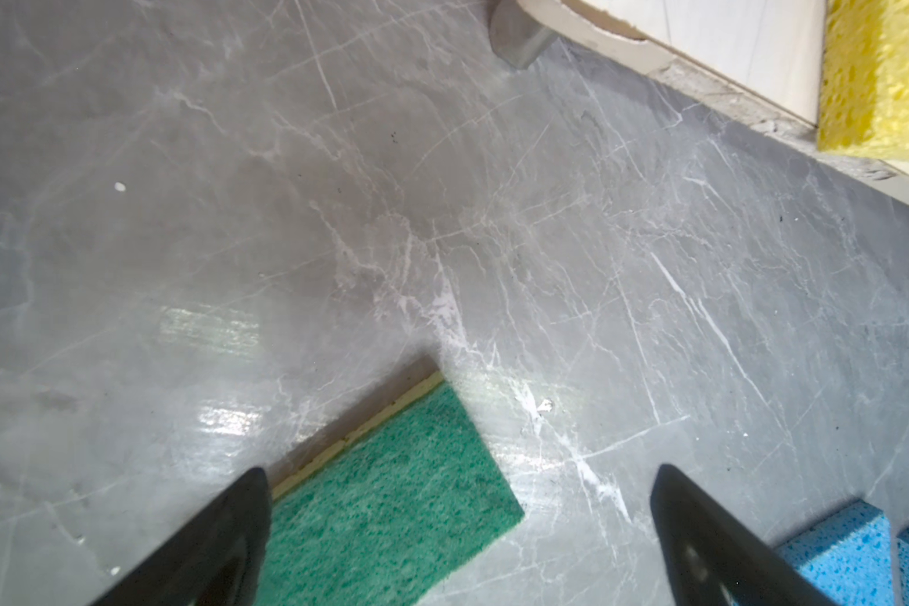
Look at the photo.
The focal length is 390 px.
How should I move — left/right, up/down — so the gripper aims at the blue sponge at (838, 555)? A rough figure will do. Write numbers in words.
twenty-three centimetres right; seventeen centimetres down
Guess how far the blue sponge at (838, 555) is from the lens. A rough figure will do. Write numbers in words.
twenty-four centimetres
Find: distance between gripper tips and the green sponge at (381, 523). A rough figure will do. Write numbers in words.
eight centimetres
